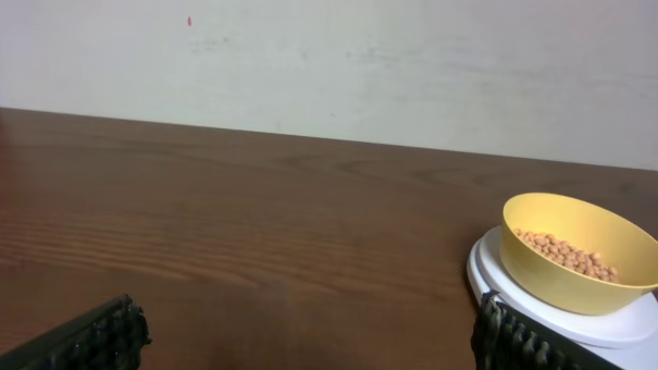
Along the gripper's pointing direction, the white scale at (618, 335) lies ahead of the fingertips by 4.7 inches.
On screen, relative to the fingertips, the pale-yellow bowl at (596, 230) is higher.
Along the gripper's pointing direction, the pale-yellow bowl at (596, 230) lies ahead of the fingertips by 8.0 inches.
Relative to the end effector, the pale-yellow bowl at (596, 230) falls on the right.
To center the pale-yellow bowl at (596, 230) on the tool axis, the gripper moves 10.2 inches right and 3.8 inches down.
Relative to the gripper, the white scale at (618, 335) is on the right.
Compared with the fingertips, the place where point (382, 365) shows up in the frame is lower.
